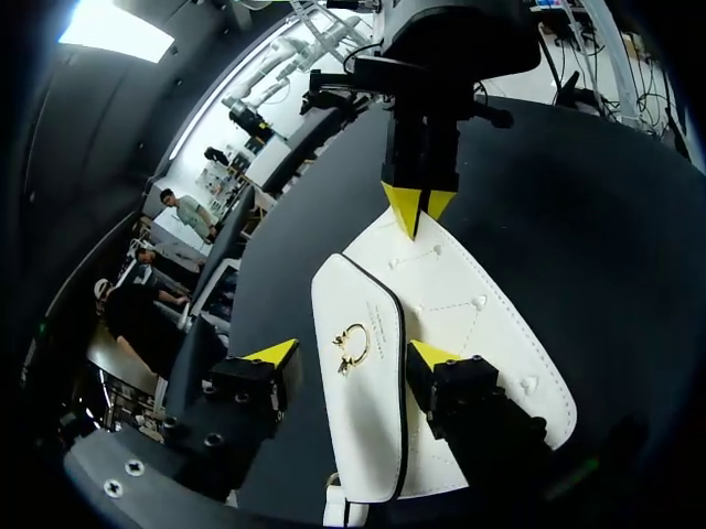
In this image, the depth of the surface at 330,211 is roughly 410 mm.
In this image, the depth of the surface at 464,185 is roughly 215 mm.
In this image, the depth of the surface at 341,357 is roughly 144 mm.
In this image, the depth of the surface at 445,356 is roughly 89 mm.
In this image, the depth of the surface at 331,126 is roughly 1282 mm.
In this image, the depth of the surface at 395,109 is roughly 119 mm.
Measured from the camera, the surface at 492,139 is 214 mm away.
